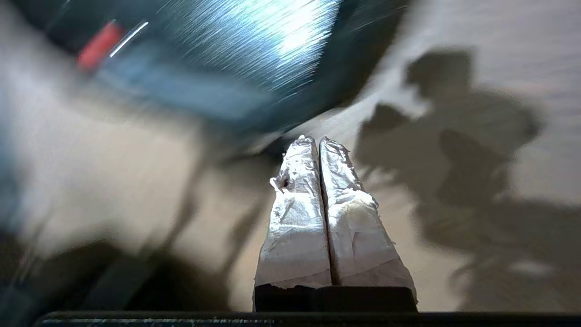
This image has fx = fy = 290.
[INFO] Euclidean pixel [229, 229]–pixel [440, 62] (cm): 35
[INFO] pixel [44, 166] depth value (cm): 52
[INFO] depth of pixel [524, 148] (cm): 30
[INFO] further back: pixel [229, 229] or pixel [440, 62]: pixel [229, 229]
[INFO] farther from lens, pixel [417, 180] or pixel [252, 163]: pixel [252, 163]
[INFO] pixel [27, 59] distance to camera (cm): 45
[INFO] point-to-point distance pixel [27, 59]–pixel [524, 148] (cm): 68
